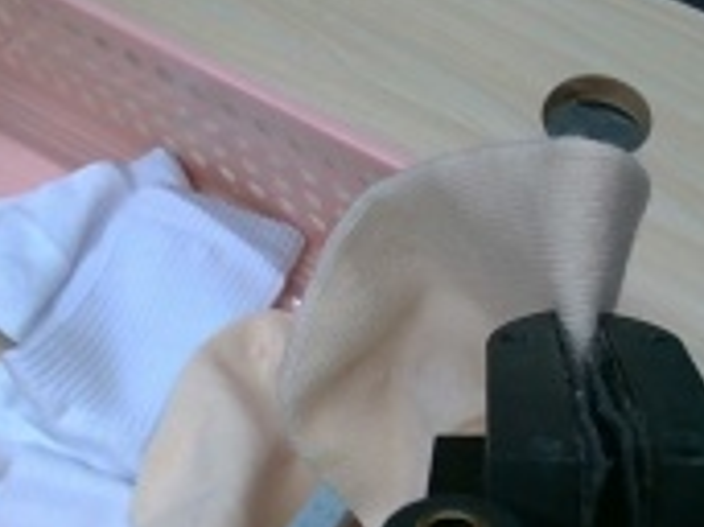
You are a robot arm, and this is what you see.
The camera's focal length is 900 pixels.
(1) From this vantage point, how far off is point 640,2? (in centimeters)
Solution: 43.1
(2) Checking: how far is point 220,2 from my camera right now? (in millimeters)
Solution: 459
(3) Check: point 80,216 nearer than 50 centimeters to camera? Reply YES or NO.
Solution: YES
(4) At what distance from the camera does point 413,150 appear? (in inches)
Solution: 15.8
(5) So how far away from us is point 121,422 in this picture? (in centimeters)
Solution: 32.2
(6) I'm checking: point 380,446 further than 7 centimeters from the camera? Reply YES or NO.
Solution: YES
